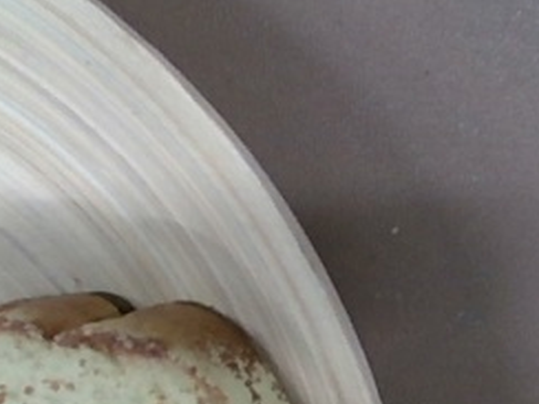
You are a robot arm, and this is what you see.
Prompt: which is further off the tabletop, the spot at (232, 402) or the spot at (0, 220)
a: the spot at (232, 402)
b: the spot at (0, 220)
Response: a

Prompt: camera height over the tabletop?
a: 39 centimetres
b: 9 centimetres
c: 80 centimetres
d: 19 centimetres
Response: d

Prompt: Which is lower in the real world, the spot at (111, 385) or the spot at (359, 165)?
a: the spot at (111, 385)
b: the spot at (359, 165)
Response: b

